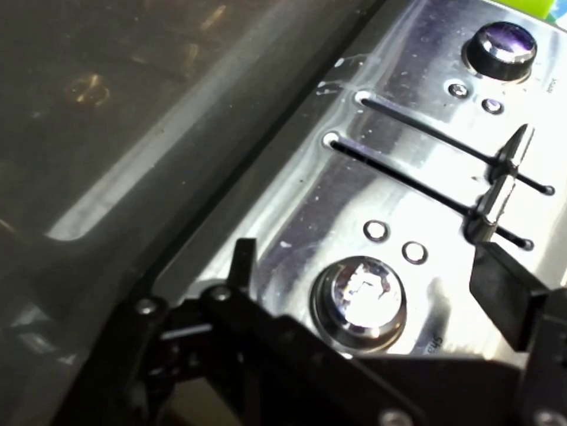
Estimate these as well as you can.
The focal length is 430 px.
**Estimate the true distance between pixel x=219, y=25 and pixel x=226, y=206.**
around 8.1 cm

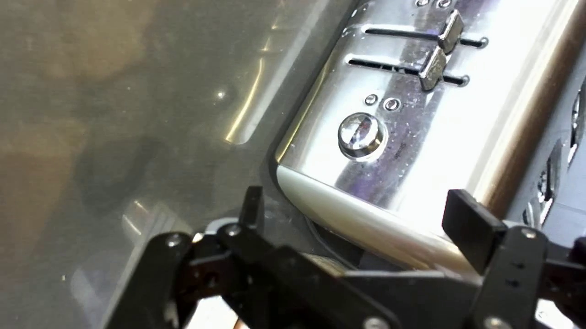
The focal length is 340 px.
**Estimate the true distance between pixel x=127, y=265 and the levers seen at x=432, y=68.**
around 29.1 cm

